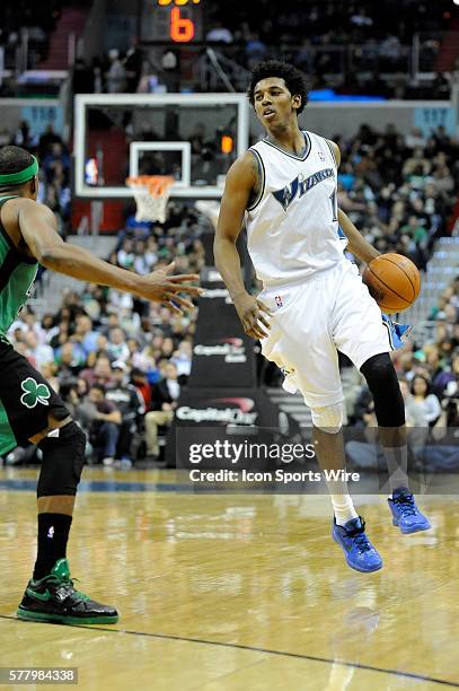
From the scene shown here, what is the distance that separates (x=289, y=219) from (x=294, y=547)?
80.0 inches

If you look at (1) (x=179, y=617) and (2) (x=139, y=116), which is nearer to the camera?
(1) (x=179, y=617)

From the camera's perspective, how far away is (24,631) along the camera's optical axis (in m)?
4.00

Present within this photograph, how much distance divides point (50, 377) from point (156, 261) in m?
4.43

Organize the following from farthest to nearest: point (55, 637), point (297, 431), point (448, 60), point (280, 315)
point (448, 60) > point (297, 431) > point (280, 315) > point (55, 637)

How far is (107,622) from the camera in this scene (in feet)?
13.5

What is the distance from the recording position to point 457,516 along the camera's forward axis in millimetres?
7609

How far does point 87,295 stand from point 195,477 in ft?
22.6

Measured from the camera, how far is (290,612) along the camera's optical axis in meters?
4.34

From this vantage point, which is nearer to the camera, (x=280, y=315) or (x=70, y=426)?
(x=70, y=426)

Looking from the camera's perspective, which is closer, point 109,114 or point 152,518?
point 152,518

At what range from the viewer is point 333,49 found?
73.8 ft

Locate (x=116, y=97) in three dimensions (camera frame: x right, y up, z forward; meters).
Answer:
(-1.46, 3.21, 13.46)

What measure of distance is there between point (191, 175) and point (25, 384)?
31.1ft

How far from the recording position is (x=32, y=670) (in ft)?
11.1

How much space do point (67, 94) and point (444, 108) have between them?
840 centimetres

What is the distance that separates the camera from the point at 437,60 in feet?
75.2

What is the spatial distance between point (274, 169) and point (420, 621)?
2.34 m

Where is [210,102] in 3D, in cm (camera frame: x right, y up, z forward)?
(-24, 309, 1323)

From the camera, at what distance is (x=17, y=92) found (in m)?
24.0

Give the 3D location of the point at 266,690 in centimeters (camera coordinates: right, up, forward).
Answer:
(12, -106, 321)

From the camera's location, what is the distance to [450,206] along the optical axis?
19.3 metres

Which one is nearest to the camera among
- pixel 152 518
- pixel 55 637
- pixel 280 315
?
pixel 55 637
